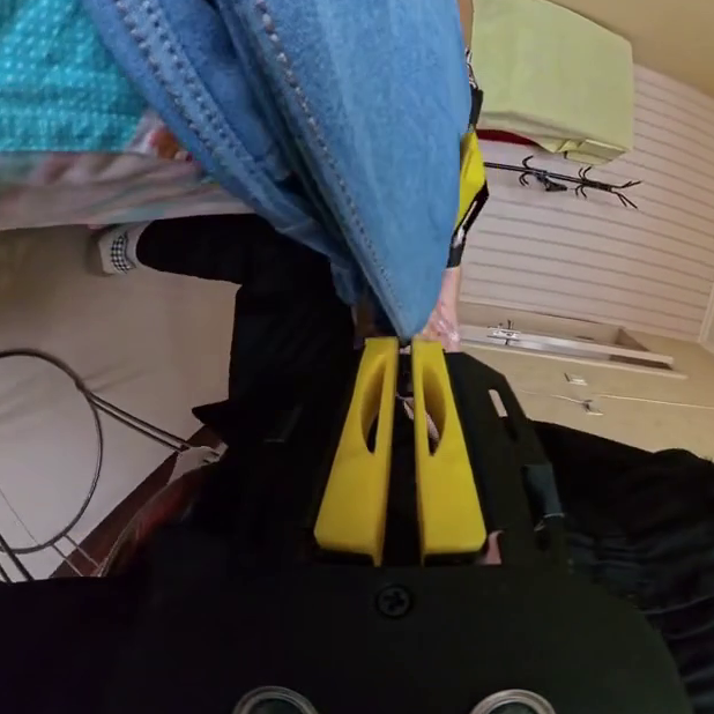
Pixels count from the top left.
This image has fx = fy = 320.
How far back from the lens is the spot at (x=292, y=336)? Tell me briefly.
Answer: Around 42.0 cm.
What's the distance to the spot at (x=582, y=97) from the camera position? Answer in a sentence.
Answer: It's 121.2 cm away.
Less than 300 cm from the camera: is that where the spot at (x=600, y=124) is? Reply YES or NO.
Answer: YES
